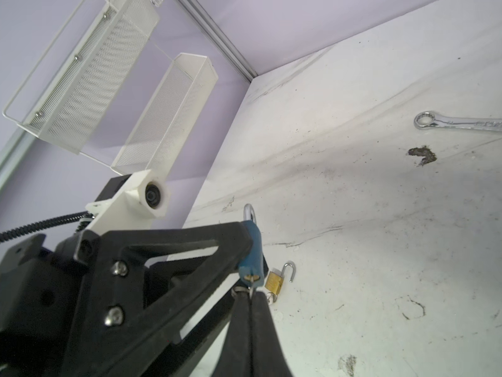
How far ahead along the tool axis is the brass padlock at x=274, y=281 from the TCP (millimeters)? Tell me briefly.
About 164 mm.
Where is the brass padlock at x=274, y=281 left-right relative to the gripper fingers, and how far (millimeters)? Answer in a sentence.
My estimate is 41 mm to the right.
